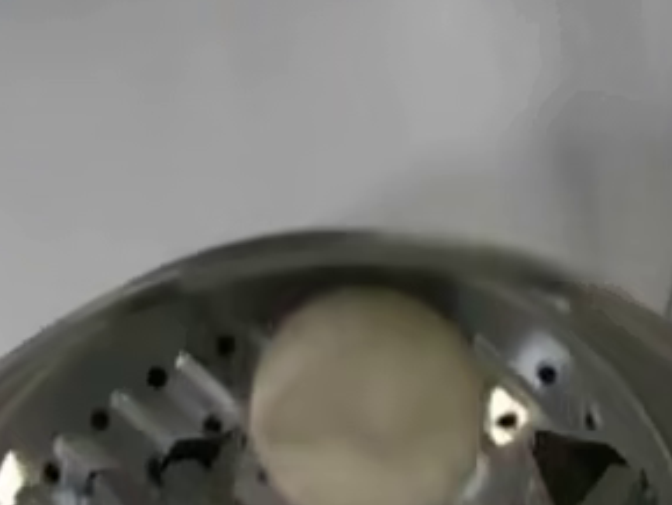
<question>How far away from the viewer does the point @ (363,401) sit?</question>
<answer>23.4cm.</answer>
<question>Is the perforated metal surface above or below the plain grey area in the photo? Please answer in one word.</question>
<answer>Below</answer>
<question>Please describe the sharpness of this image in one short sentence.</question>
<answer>The image is rather blurry and lacks fine detail.</answer>
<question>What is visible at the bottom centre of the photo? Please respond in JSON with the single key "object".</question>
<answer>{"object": "a pale, round, smooth item"}</answer>
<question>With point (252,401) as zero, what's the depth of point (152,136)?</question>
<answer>14.9cm.</answer>
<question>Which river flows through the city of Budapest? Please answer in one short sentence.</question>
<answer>The Danube flows through Budapest.</answer>
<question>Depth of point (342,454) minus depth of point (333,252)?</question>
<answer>3.9cm.</answer>
